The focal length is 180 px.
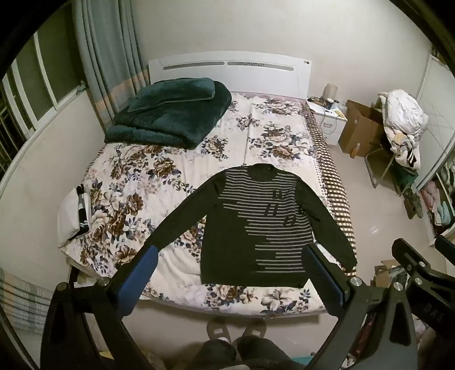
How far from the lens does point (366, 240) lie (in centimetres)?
113.8

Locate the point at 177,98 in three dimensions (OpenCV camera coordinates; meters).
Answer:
(-0.370, -0.657, 1.060)

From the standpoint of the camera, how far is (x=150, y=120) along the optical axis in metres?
1.002

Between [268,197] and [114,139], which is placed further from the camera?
[114,139]

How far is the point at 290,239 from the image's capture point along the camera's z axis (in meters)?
0.681

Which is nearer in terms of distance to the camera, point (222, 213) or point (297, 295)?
point (297, 295)

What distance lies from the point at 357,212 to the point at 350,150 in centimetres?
82.0

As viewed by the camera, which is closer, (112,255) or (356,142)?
(112,255)

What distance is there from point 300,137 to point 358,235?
96.6 centimetres

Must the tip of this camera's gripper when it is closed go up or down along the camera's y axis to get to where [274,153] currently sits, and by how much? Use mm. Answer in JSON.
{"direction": "up", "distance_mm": 264}

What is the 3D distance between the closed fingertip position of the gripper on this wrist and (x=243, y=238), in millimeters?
588

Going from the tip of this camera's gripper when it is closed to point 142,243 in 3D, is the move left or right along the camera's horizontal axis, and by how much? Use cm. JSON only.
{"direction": "left", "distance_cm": 38.7}

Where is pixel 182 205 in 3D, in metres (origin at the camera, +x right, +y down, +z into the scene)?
(-0.217, 0.061, 0.782)

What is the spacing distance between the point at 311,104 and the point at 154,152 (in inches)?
61.45

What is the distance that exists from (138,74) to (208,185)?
1543mm

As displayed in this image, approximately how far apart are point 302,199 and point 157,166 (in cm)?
80.1

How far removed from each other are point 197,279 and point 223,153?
0.691m

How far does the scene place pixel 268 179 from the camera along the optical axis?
0.866 meters

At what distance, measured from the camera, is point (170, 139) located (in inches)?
39.22

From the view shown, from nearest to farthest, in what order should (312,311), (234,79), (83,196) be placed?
1. (312,311)
2. (83,196)
3. (234,79)

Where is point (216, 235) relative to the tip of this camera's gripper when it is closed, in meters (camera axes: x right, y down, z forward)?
(-0.057, 0.143, 0.577)

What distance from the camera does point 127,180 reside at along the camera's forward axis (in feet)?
2.884

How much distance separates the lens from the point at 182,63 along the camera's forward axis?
1.388 metres

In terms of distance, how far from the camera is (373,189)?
1.436 metres

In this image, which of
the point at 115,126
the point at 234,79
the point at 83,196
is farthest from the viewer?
the point at 234,79

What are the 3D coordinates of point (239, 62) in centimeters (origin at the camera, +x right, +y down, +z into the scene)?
(8.6, -126.4, 135.9)

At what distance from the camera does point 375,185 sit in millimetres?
1431
